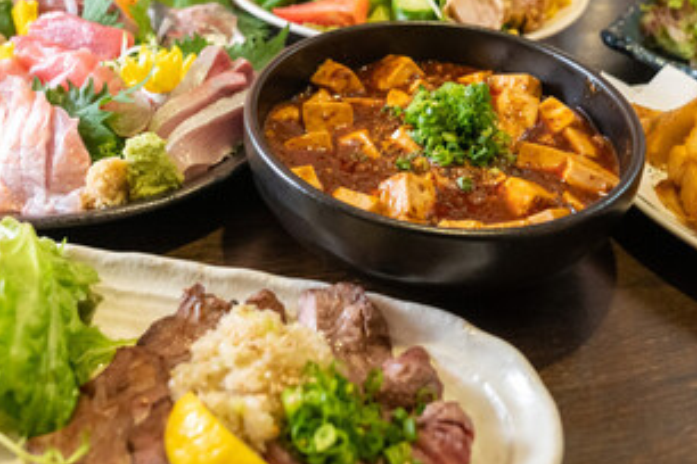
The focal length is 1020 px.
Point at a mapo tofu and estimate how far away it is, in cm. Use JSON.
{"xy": [443, 142], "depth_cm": 43.2}
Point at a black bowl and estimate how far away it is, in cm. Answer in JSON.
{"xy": [436, 242], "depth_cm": 36.1}
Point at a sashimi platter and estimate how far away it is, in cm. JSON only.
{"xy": [42, 98], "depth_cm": 46.1}
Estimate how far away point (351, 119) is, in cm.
45.7
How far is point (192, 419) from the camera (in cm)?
31.9
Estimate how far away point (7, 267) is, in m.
0.35
